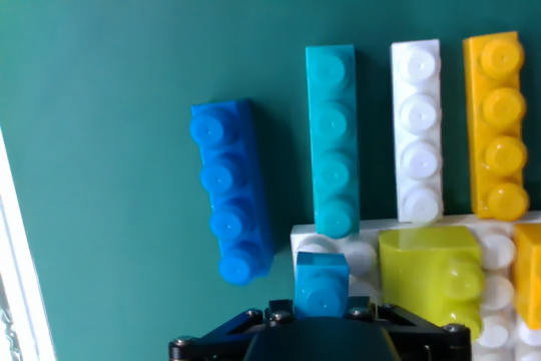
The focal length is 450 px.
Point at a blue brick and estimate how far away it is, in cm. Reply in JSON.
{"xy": [221, 128], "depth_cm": 28.4}
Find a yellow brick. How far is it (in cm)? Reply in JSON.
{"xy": [431, 256], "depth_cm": 29.3}
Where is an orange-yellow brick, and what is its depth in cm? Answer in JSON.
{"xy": [493, 51], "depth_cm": 28.6}
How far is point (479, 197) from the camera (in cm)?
32.4
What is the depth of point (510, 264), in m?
0.33
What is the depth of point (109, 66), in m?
0.34
